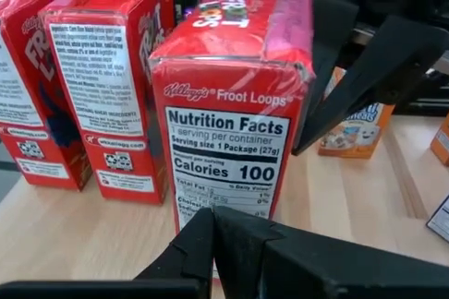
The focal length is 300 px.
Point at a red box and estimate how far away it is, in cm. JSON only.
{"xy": [232, 74], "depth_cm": 8.5}
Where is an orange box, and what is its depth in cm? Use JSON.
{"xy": [351, 139], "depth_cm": 40.7}
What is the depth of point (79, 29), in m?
0.126
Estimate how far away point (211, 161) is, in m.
0.107
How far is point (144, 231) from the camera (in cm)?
19.1
